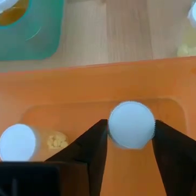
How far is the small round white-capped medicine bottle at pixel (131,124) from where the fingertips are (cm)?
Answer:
1.2 cm
